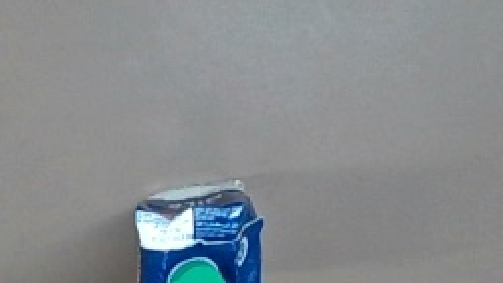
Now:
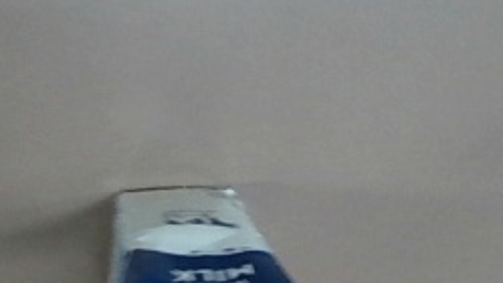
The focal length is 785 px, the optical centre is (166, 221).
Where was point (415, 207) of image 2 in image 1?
[388, 177]
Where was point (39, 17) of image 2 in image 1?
[80, 75]
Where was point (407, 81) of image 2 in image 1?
[357, 81]
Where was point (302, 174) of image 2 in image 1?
[290, 163]
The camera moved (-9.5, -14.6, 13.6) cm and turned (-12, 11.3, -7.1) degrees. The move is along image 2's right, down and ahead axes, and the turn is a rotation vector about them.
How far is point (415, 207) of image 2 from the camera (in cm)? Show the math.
Match in image 1: (388, 177)
Lens distortion: small
Without the rotation = (388, 177) rotated by (12, -11.3, 7.1) degrees = (246, 31)
Parallax in y = 31 - 207 = -176 px
Pixels from centre = 31 - 221 = -190 px
Depth = (focal length * move down - pixels from centre * move ahead) / parallax = (785 * (-14.6) - (-190) * 13.6) / (-176) = (-11461 - (-2584)) / (-176) = -8877 / (-176) = 50.4 cm
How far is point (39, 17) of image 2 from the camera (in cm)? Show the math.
Match in image 1: (80, 75)
Lens distortion: small
Without the rotation = (80, 75) rotated by (12, -11.3, 7.1) degrees = (-62, -136)
Parallax in y = -136 - 17 = -153 px
Pixels from centre = -136 - 221 = -357 px
Depth = (focal length * move down - pixels from centre * move ahead) / parallax = (785 * (-14.6) - (-357) * 13.6) / (-153) = (-11461 - (-4855.2)) / (-153) = -6605.8 / (-153) = 43.2 cm
